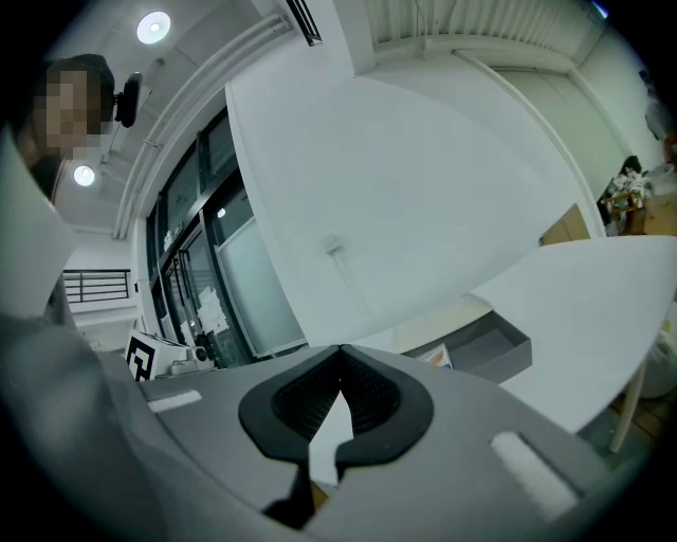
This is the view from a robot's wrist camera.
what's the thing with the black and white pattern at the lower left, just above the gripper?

It's a white panel with a bold black square marker pattern on it.

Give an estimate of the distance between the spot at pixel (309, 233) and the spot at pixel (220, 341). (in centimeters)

~165.1 cm

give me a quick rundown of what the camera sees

It's a fisheye view of a white-walled indoor space, with a black and grey gripper in the foreground and a white table on the right holding an open grey box. Dark-framed glass doors or windows are on the left, and a person with a blurred face is at the upper left. Another person seems to be seated in the background at the far right.

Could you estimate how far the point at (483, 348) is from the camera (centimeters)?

~24.3 cm

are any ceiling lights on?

Yes, round ones at upper left.

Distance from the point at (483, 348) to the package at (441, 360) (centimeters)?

~10.7 cm

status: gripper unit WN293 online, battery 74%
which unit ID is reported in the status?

WN293

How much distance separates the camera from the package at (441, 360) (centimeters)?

~24.2 cm

